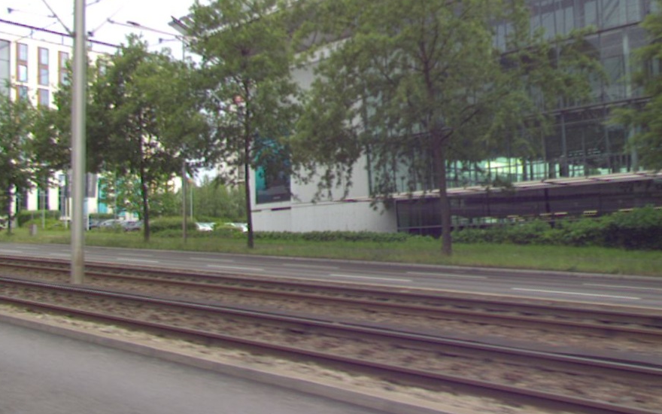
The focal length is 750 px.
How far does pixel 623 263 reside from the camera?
23.7 meters

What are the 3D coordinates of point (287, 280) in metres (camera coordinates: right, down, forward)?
(-1.06, 1.81, 19.23)

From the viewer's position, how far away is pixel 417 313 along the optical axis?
11.2 m

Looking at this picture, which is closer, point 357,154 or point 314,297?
point 314,297

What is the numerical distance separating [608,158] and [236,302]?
1133 inches

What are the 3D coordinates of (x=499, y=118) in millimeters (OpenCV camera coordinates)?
(6222, -3157, 27139)

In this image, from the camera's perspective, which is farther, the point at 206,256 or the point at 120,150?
the point at 120,150

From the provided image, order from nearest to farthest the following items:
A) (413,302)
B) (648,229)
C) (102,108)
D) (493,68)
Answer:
(413,302) → (493,68) → (648,229) → (102,108)

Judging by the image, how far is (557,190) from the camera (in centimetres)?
3931

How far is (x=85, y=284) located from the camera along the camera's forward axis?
17848 millimetres

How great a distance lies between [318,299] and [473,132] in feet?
48.4

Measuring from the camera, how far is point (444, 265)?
26550 mm

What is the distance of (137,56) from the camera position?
44246 mm

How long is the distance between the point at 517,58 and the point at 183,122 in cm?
1475

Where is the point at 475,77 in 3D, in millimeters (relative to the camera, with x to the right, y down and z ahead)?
(4883, -4224, 24822)

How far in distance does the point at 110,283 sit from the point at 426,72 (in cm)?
1479

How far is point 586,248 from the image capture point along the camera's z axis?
101ft

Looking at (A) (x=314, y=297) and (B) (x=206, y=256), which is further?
(B) (x=206, y=256)

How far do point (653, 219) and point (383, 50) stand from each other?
12.6 m

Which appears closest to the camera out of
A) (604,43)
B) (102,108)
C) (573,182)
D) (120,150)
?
(573,182)

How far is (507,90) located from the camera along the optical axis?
26.3 metres

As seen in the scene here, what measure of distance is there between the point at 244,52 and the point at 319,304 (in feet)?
93.6

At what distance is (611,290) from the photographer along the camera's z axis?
682 inches
